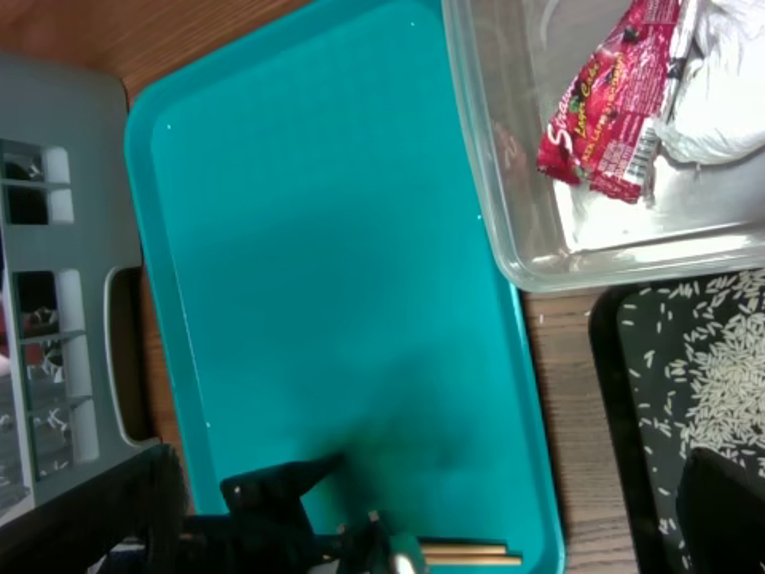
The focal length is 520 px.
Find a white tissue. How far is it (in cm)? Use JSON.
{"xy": [757, 74], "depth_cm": 22.2}
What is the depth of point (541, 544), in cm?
32.4
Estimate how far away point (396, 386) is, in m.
0.36
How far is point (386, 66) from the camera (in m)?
0.34
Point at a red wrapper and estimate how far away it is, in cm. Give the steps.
Pixel: (598, 144)
Edges: (578, 76), (666, 105)
Size in pixels = sqrt((666 - 578)^2 + (105 - 76)^2) = 93 px
Actual size: about 4.6 cm
Depth = focal length * actual size / size in pixels = 520 * 4.6 / 93 = 25.7 cm
